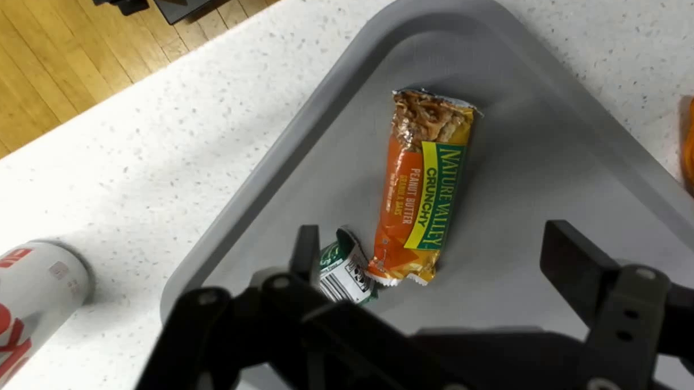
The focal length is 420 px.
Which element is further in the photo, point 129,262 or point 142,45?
point 142,45

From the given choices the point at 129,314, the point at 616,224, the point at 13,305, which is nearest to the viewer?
the point at 13,305

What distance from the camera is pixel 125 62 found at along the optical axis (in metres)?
1.092

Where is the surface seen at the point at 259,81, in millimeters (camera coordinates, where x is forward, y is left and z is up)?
(245, 52, 67)

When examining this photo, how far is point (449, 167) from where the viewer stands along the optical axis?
23.0 cm

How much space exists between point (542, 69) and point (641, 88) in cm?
7.3

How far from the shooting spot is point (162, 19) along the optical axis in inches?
41.47

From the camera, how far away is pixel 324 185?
0.265 metres

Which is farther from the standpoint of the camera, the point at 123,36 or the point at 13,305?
the point at 123,36

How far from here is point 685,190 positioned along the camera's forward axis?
26.6 cm

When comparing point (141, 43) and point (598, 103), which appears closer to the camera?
point (598, 103)

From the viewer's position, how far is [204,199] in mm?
272

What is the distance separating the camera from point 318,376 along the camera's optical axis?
0.312 feet

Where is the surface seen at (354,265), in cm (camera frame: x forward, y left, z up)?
(26.5, -0.5, -4.5)

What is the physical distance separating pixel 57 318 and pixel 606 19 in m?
0.368

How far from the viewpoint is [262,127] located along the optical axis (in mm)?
255

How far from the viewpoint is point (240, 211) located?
0.255 meters

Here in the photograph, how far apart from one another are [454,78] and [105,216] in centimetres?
23.9

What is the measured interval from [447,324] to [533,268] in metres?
0.073

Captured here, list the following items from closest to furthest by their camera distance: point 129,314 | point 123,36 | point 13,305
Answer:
1. point 13,305
2. point 129,314
3. point 123,36

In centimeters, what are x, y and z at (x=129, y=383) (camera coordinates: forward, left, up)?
(32.8, 17.0, -14.8)

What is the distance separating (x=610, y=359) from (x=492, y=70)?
0.197 metres

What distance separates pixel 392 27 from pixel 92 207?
22.1cm
